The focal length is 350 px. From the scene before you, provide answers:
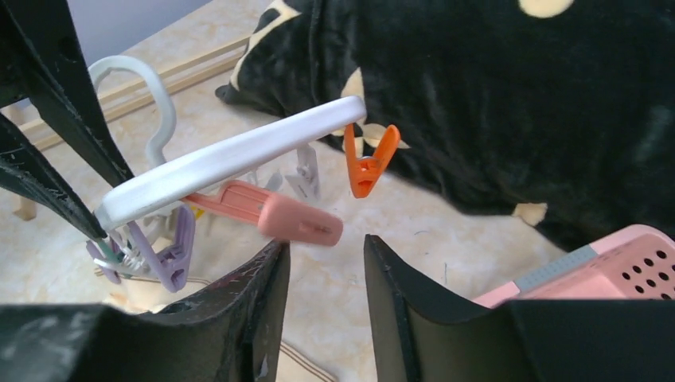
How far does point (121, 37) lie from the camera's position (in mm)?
701

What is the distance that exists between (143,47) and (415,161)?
24.22 inches

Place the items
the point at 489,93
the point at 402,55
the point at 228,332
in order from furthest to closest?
the point at 402,55 > the point at 489,93 > the point at 228,332

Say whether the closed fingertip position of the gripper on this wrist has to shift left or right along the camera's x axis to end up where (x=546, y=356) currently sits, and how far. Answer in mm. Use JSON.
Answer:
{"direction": "right", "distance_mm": 23}

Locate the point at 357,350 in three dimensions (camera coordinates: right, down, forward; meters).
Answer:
(0.019, 0.154, 0.336)

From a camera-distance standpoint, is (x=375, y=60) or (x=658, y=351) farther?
(x=375, y=60)

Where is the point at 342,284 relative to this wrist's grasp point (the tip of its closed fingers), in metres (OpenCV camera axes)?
(0.009, 0.079, 0.227)

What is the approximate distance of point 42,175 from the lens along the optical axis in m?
0.14

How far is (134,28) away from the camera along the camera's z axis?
71.3 centimetres

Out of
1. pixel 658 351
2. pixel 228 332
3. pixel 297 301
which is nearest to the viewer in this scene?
pixel 658 351

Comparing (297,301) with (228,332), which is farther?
(297,301)

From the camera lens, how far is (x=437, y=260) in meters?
0.39

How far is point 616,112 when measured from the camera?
0.940 feet

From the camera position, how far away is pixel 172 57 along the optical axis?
25.99 inches

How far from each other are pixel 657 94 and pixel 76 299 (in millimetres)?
599

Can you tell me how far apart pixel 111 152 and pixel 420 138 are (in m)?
0.30

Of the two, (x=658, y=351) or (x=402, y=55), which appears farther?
(x=402, y=55)

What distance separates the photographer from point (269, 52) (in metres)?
0.41

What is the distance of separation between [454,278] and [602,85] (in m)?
0.22

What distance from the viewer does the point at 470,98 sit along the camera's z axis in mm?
330

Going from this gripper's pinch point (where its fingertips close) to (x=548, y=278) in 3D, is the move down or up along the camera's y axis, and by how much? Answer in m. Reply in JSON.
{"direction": "down", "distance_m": 0.051}

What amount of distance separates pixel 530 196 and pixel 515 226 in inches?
2.30

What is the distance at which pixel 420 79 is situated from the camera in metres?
0.34

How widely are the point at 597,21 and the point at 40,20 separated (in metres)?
0.38

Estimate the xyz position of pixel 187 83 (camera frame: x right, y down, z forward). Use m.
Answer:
(-0.261, -0.191, 0.593)

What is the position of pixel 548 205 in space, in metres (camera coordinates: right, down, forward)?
(0.221, 0.013, 0.359)

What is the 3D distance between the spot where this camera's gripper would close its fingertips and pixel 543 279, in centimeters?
22.5
